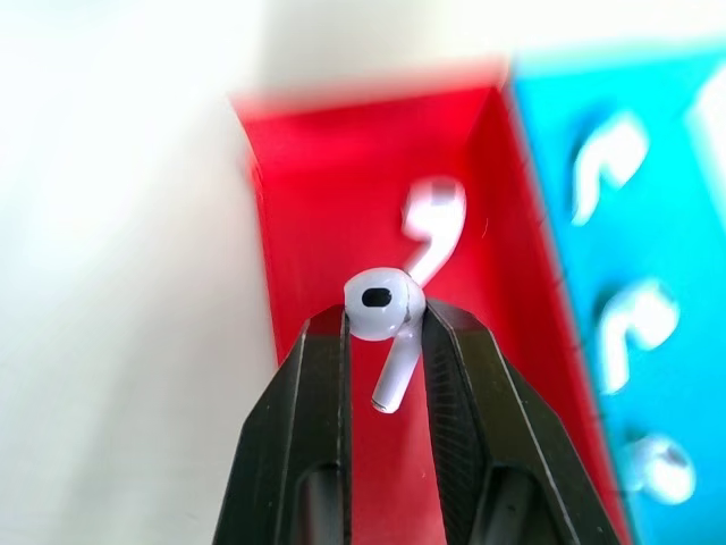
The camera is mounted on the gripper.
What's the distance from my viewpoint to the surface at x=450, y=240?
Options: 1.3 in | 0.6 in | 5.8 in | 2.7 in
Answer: 5.8 in
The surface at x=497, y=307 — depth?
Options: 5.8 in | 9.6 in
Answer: 5.8 in
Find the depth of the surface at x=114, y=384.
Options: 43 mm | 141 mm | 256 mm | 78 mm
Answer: 141 mm
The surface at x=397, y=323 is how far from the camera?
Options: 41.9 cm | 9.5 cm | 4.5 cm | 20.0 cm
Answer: 9.5 cm
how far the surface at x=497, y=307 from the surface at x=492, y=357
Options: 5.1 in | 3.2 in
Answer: 3.2 in
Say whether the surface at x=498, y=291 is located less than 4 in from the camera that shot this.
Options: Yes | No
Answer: No
